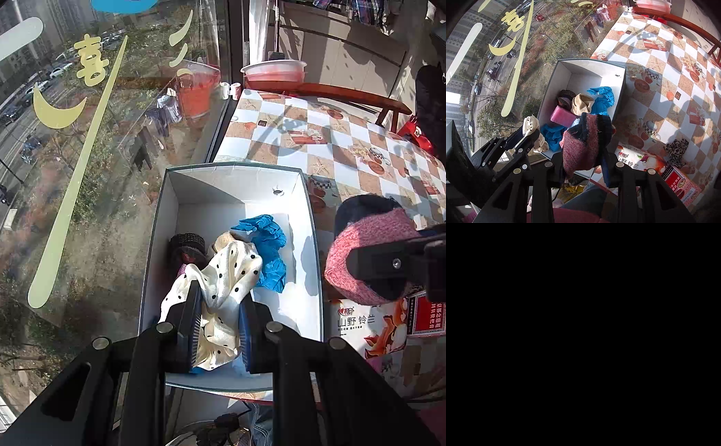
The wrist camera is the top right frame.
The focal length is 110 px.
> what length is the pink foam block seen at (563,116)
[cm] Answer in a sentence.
It's 6.8 cm long.
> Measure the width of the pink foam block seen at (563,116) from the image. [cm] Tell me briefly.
Around 4.8 cm across.
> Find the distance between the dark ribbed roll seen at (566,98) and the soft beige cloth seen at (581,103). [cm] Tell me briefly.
Approximately 6.6 cm.
